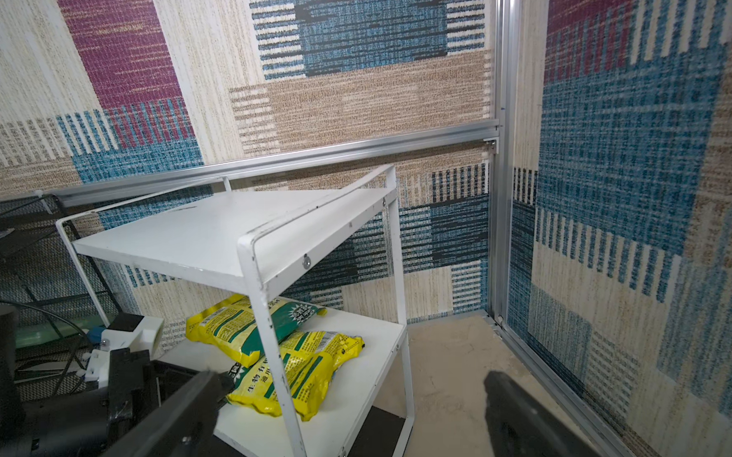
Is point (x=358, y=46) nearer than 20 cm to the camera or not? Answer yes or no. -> no
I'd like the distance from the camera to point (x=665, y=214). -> 32.7 cm
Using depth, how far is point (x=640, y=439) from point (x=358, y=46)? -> 69.5 cm
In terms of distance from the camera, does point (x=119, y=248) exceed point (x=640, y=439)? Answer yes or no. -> no
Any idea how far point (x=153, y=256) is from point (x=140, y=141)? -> 38.5 cm
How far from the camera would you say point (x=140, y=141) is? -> 47.0 cm
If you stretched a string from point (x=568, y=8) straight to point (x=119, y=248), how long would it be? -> 59.8 cm
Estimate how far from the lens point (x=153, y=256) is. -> 21.0 cm
